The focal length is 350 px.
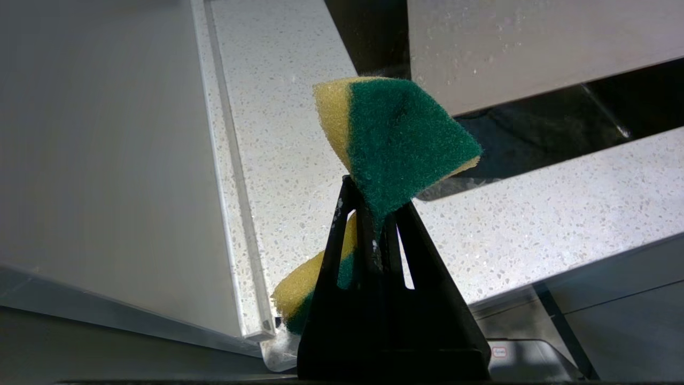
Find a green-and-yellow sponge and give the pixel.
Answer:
[398,139]

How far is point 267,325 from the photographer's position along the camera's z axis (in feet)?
0.924
